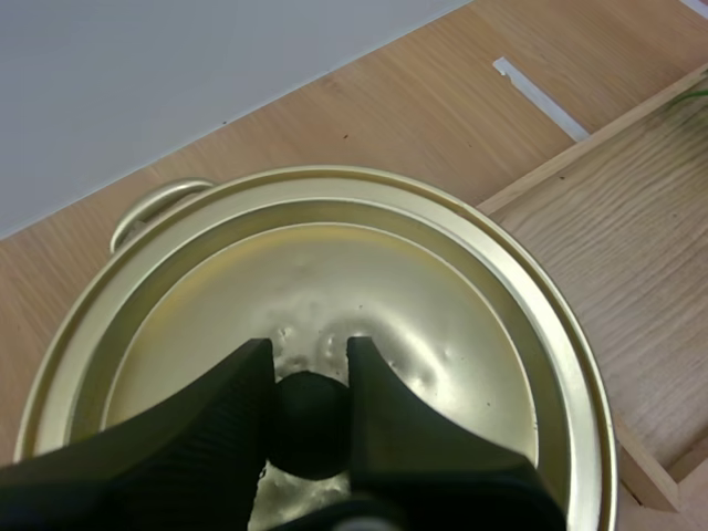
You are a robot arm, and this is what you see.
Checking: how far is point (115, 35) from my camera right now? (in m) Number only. 0.204
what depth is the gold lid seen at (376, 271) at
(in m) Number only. 0.152
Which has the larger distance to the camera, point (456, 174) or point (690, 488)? point (456, 174)
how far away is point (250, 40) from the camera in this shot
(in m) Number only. 0.249
